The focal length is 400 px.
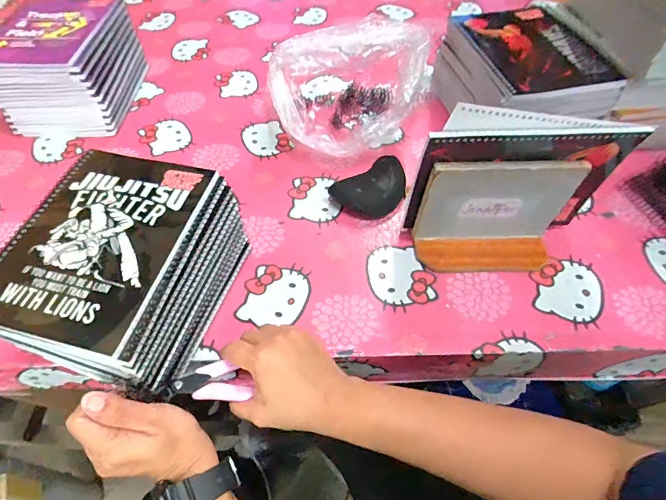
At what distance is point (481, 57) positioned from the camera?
0.530 metres

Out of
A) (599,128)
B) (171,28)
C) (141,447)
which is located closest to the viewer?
(141,447)

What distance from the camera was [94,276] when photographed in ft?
1.037

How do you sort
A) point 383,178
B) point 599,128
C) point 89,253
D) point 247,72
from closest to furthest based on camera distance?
point 89,253, point 599,128, point 383,178, point 247,72

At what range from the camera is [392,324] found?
428 mm

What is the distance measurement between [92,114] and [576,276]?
2.194ft

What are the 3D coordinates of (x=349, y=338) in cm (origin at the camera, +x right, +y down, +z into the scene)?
(1.6, 9.1, 41.6)

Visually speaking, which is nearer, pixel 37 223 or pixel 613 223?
pixel 37 223

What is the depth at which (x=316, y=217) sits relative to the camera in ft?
1.671

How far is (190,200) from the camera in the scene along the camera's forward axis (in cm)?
36.8

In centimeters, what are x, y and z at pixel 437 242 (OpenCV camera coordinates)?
(11.9, -0.9, 47.2)

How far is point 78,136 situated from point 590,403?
1.196m

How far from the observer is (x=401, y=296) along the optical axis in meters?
0.447

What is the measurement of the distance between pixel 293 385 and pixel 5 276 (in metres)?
0.255

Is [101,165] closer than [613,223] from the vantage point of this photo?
Yes

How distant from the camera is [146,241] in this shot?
1.115 ft

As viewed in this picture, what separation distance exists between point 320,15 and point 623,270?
71.1 cm

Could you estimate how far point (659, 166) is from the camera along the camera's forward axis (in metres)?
0.565

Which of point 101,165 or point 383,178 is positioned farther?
point 383,178

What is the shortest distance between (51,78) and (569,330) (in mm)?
705

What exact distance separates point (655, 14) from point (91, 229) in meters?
0.668

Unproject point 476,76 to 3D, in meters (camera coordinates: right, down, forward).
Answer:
(0.190, -0.232, 0.552)

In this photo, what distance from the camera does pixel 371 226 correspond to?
504 mm
